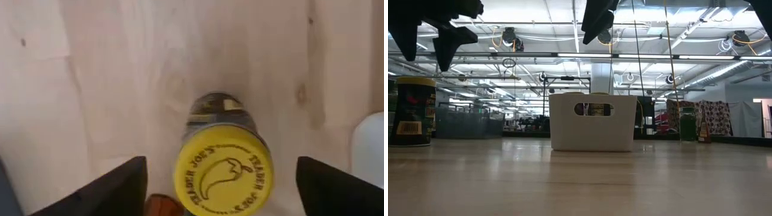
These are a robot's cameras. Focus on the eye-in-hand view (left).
In camera coordinates, the upright yellow-lidded jar @ <223, 173> has a depth of 0.130 m.
From where the picture was taken, the spot at <100, 156> is about 0.248 m away.
Relative to the camera, the spot at <299, 99> sits at a depth of 0.227 m.
The spot at <210, 152> has a depth from the camera of 0.127 m.
